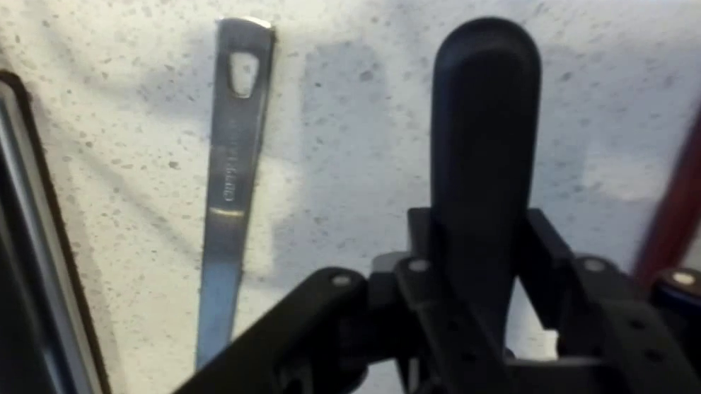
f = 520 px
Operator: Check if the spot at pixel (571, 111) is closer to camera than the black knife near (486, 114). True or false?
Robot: false
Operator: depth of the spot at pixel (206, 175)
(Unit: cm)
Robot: Close to 21.8 centimetres.
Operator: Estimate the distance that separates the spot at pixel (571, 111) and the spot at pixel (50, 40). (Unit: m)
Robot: It's about 0.199 metres.
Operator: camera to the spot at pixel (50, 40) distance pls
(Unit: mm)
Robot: I'd say 194 millimetres.
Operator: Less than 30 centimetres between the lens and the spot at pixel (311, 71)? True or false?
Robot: true
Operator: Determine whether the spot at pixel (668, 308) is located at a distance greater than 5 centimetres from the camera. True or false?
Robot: true
